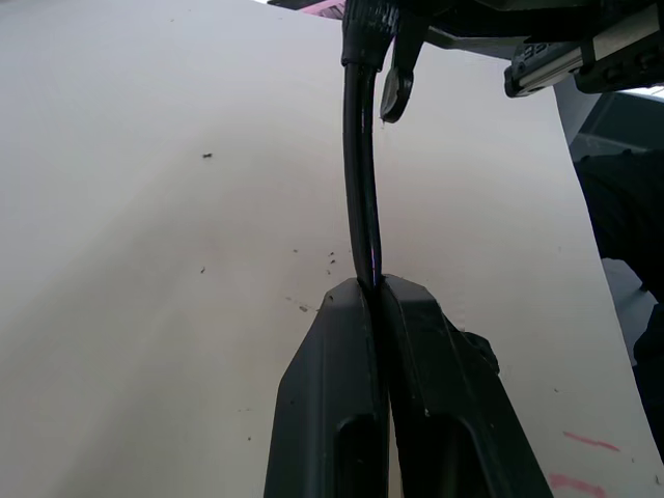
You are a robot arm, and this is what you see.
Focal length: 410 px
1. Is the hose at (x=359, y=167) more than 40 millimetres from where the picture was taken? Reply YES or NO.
YES
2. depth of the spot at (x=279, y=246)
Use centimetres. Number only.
22.0
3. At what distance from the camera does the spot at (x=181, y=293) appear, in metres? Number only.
0.188
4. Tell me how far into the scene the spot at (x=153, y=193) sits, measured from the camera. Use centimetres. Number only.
23.6
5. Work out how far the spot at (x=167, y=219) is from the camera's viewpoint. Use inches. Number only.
8.7
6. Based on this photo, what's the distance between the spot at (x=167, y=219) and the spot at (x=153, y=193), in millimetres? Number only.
26
